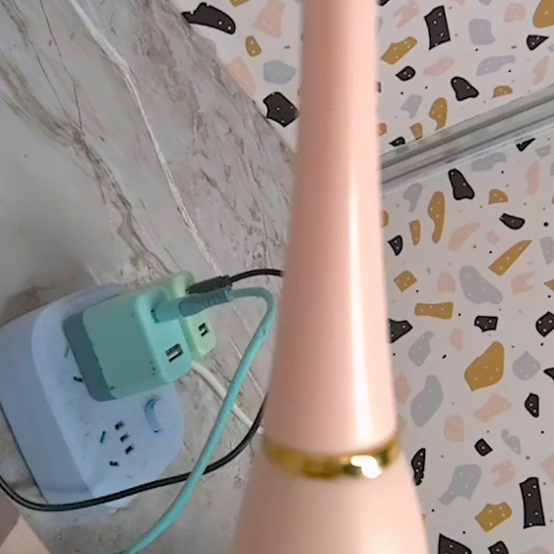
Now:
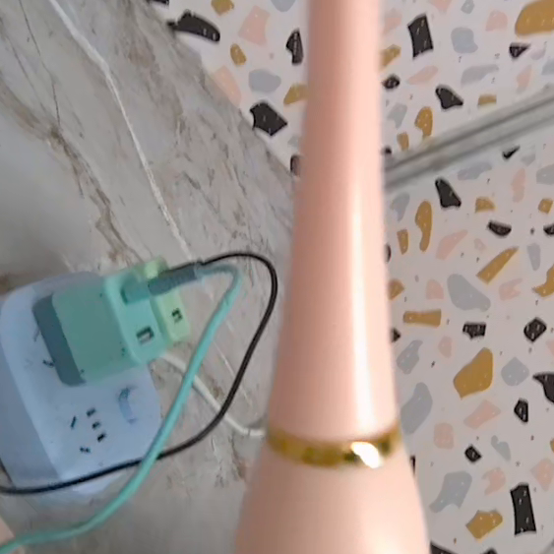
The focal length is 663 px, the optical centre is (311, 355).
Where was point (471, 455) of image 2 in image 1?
[482, 448]
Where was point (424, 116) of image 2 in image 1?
[439, 107]
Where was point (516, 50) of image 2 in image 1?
[533, 41]
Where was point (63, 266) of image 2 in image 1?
[88, 275]
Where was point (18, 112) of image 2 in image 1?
[42, 120]
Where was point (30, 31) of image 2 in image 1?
[51, 35]
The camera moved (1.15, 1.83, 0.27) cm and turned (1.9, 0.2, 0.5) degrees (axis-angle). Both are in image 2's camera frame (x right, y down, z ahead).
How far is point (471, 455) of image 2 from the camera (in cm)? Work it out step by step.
In image 1: (482, 448)
Lens distortion: small, but non-square pixels can throw off triangulation
Depth by eye ≈ 79.0 cm
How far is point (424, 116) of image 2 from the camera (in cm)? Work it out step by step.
In image 1: (439, 107)
Lens distortion: small, but non-square pixels can throw off triangulation
Depth by eye ≈ 83.1 cm
